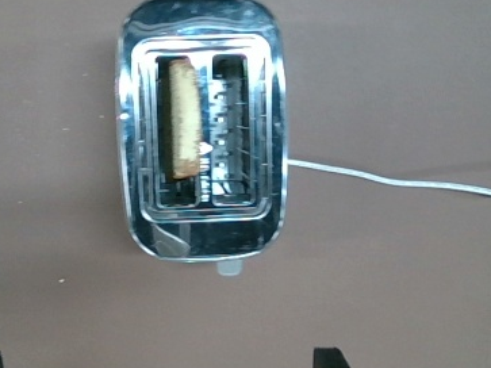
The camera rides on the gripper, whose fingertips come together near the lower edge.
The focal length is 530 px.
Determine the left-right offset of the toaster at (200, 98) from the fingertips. 0.8 inches to the right
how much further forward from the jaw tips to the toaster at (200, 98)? 12.8 inches
